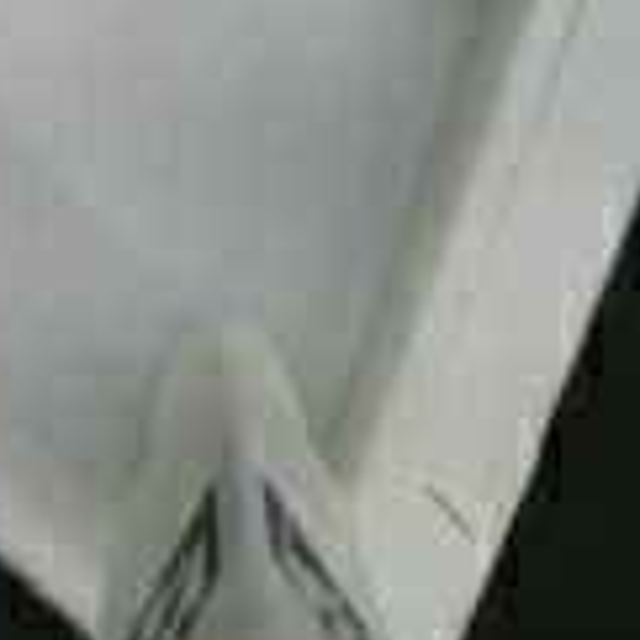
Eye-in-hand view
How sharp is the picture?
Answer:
It is blurry and low in detail, with blocky edges in places.
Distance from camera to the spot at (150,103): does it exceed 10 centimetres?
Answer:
Yes.
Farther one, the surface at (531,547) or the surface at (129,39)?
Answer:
The surface at (531,547).
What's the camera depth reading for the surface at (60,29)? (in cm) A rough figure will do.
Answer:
16 centimetres.
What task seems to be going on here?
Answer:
The gripper seems to be reaching over a pale, raised-edge object, but the exact task isn't clear.
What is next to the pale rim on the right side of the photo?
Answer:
A very dark area lies just beyond the outer edge of the rim.
